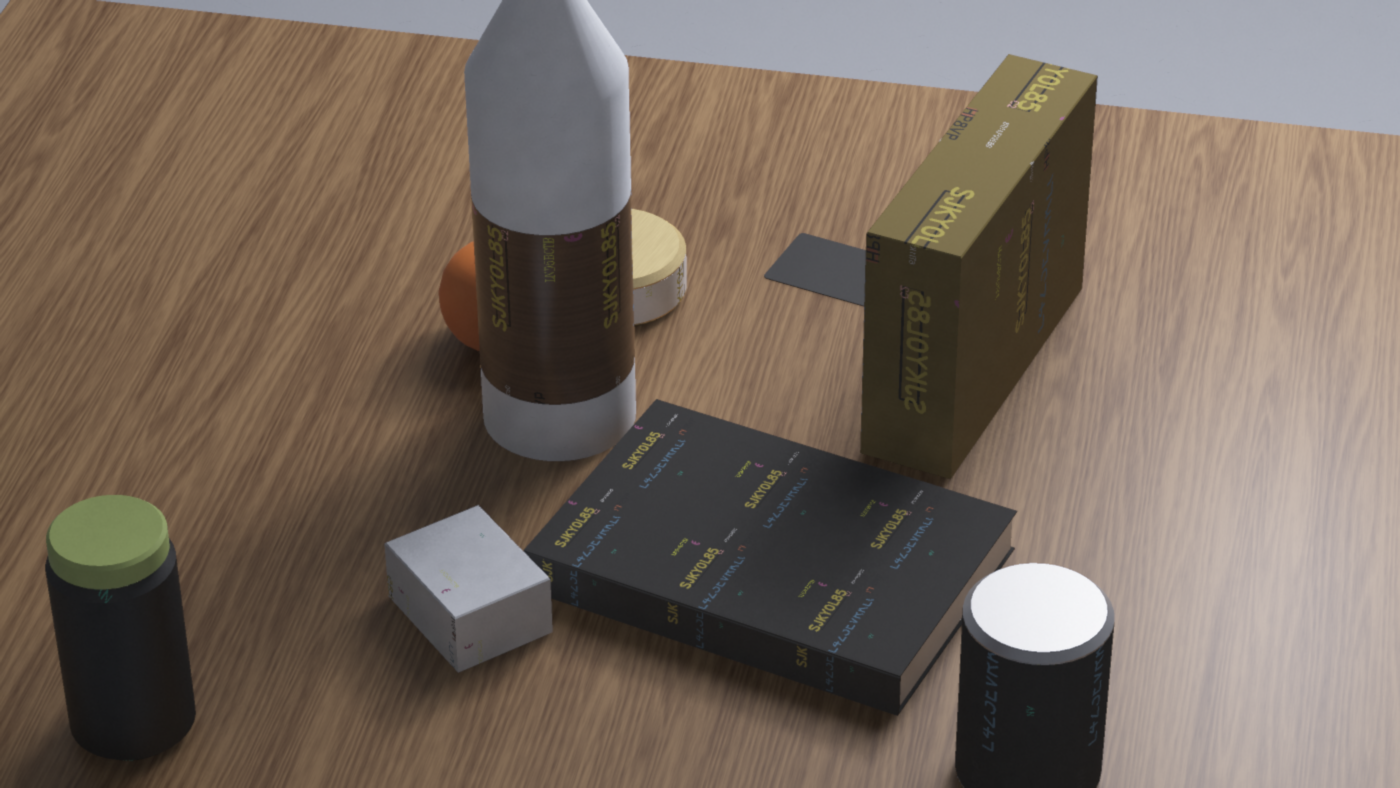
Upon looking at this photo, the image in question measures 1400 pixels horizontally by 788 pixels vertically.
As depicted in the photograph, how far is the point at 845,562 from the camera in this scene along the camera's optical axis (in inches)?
72.27

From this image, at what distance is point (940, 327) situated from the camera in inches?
73.87

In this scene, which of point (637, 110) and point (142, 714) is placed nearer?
point (142, 714)

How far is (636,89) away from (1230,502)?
0.552 metres

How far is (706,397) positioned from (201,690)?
36.5cm

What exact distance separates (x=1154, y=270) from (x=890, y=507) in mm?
315

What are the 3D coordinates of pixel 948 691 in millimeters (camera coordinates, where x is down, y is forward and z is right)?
(155, 1793, 129)

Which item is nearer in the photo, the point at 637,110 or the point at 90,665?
the point at 90,665

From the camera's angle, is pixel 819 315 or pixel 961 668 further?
pixel 819 315

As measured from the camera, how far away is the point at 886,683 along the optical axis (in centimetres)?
176.9

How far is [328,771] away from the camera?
1748mm

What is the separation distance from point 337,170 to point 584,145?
401 mm

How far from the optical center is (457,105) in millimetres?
2254

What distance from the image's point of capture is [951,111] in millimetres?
2244

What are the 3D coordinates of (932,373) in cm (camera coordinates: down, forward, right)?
(-1.1, 189.7, 12.8)

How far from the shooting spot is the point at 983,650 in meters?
1.663

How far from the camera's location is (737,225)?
214.0cm
